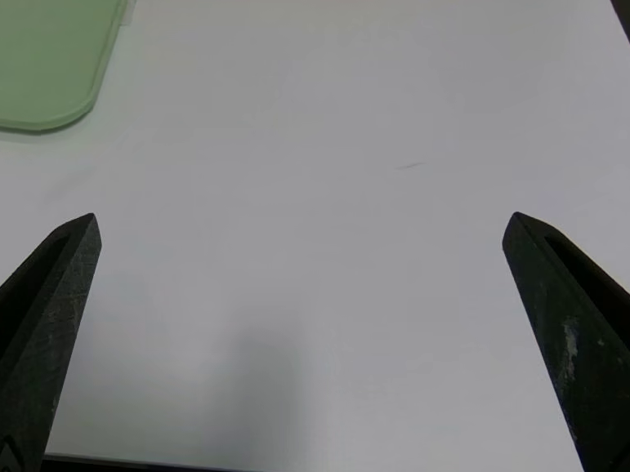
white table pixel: 300,200
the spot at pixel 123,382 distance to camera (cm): 23.0
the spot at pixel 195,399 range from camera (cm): 23.4
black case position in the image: not visible
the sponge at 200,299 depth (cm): not in view
